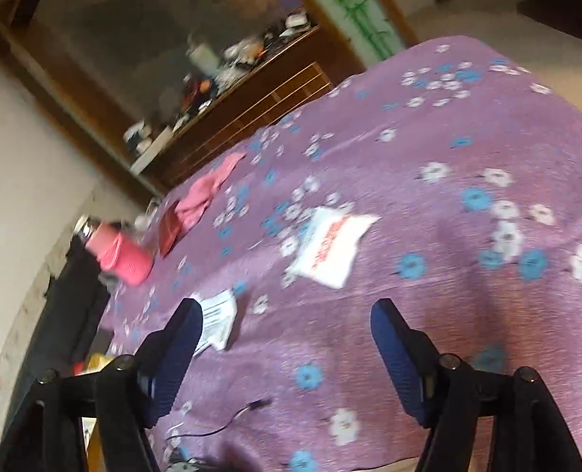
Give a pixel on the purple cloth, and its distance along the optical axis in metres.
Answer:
(502, 323), 0.136 metres

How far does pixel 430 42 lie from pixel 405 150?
1.110 ft

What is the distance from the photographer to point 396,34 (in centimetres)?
94.1

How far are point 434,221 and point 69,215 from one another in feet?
6.369

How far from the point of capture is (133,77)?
1246 millimetres

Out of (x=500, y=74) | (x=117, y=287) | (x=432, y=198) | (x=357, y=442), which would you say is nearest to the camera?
(x=357, y=442)

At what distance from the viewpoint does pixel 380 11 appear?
0.877 meters

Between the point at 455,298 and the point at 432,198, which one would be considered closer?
the point at 455,298

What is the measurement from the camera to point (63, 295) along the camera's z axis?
111.9cm

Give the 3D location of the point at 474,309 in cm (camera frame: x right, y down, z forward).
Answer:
(11.6, 4.7, 15.5)

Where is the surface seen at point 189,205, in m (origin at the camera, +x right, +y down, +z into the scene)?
(-0.202, -0.060, 0.554)

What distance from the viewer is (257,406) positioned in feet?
0.696

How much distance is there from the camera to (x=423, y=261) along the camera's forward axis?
0.203m

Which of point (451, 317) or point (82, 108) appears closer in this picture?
point (451, 317)

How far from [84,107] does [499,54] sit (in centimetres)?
178.0

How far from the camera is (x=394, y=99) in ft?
1.251

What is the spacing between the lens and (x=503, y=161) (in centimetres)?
19.3

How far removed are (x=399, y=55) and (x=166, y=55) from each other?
3.944 ft
